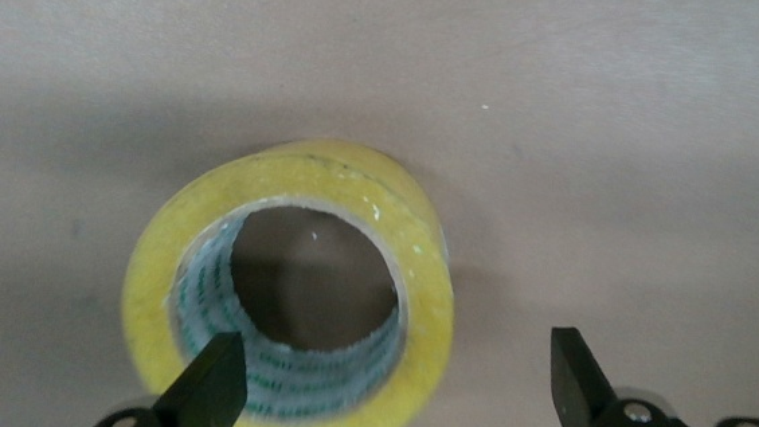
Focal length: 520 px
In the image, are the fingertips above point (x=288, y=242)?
No.
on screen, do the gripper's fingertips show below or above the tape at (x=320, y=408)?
In the photo, the gripper's fingertips are above the tape at (x=320, y=408).
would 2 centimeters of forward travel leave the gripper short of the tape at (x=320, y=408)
no
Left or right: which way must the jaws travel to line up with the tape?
My answer: left.
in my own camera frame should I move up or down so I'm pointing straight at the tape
Down from the camera's view.
